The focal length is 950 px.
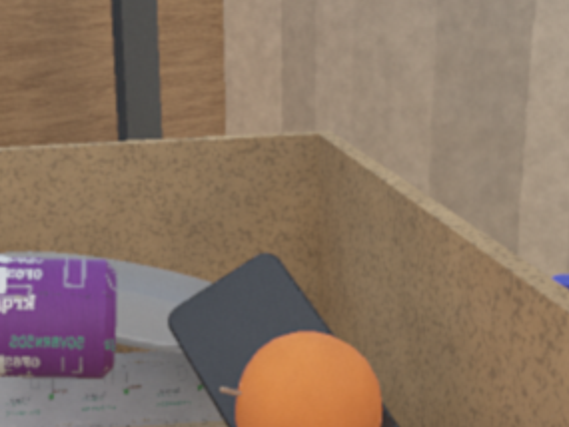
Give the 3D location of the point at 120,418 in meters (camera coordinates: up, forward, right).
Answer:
(-0.142, 0.644, -0.113)

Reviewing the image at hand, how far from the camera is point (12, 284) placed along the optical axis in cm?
47.1

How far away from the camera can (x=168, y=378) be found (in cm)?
67.6

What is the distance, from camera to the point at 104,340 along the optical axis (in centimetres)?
47.5

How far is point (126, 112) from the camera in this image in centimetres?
276.3

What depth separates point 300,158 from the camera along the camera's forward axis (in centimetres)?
86.7

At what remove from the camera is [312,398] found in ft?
1.434

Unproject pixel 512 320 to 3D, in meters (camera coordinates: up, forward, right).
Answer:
(-0.052, 0.477, 0.109)

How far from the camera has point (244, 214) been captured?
87.0cm

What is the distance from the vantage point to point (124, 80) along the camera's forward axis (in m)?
2.740
